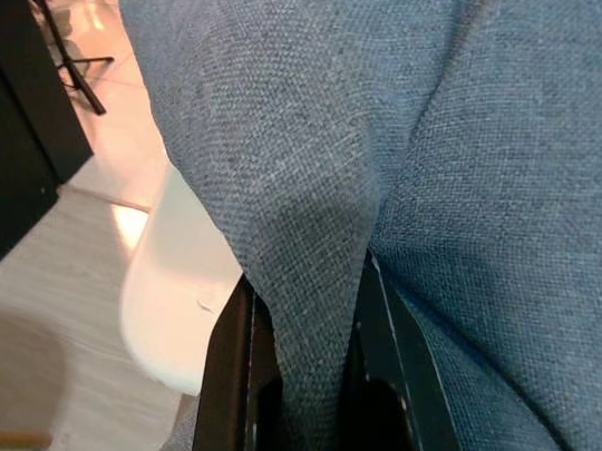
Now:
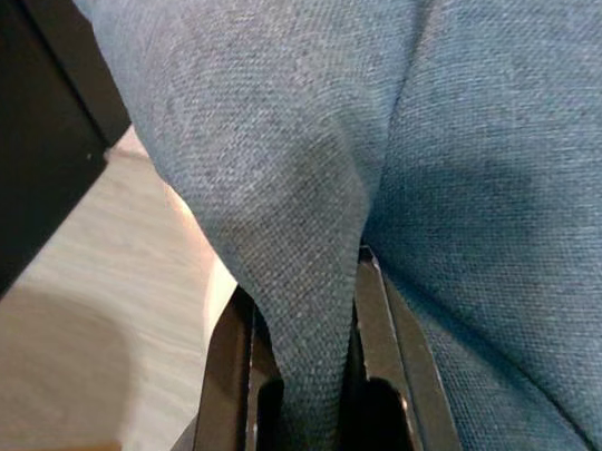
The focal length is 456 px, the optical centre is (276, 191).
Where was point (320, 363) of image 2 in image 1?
moved
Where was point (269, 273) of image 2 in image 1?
moved
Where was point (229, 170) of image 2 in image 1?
moved
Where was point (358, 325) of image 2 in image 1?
on the gripper
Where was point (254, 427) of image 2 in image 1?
on the gripper
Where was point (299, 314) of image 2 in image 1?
moved
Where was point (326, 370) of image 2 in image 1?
moved
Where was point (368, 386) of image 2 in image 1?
on the gripper
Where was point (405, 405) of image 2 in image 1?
on the gripper
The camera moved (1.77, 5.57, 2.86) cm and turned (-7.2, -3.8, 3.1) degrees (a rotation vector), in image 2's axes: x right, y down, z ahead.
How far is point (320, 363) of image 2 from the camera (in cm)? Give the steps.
Match in image 1: it moved, so can't triangulate
Depth by eye ~ 6.8 cm
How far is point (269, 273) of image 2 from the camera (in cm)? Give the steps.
Match in image 1: it moved, so can't triangulate
Depth by eye ~ 6.9 cm
